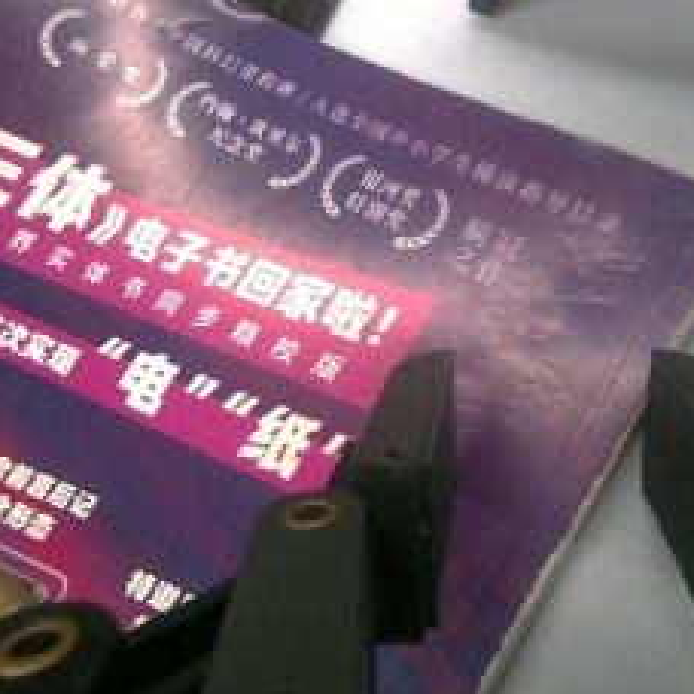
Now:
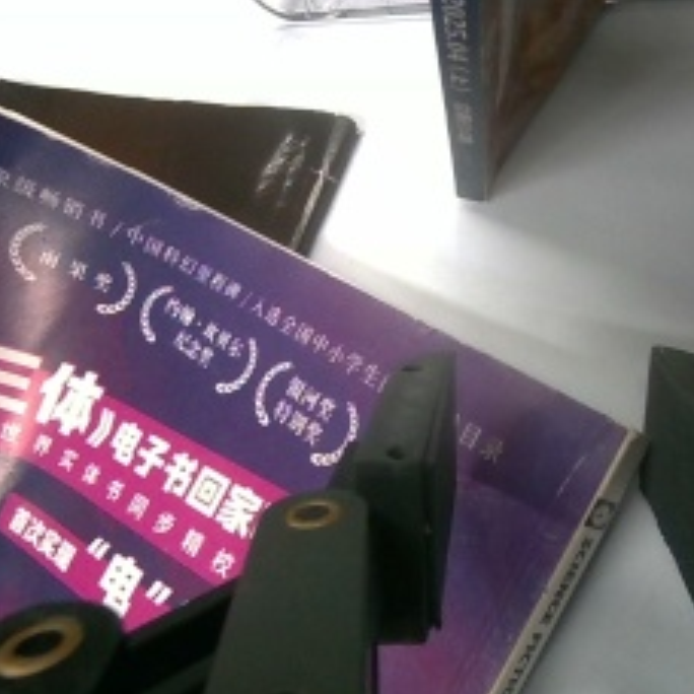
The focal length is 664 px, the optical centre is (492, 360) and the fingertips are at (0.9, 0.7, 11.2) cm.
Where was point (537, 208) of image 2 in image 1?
[547, 22]
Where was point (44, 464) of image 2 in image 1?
[23, 262]
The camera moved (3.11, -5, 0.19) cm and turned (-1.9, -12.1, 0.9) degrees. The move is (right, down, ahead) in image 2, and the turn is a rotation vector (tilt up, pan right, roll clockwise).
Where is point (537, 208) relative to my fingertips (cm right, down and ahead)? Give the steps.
Match in image 1: (547, 22)
Lens distortion: small
Corrected for the turn = (547, 22) rotated by (1.9, 12.1, -0.9) degrees = (689, -23)
Disparity in y = -23 - 208 = -231 px
Pixels from centre = -23 - 360 = -383 px
Depth = (focal length × move down - pixels from centre × move ahead) / disparity = (664 × (-5) - (-383) × 0.19) / (-231) = (-3320 - (-72.77)) / (-231) = -3247.23 / (-231) = 14.1 cm
Right of the camera = (x - centre x) × depth / focal length = (537 - 492) × 14.1 / 664 = 1.0 cm
Down from the camera = (y - centre y) × depth / focal length = (208 - 360) × 14.1 / 664 = -3.2 cm
Offset = (right, down, depth) - fingertips = (1.0, -3.2, 14.1) - (0.9, 0.7, 11.2) = (0.1, -3.9, 2.9) cm
Between the fingers? no
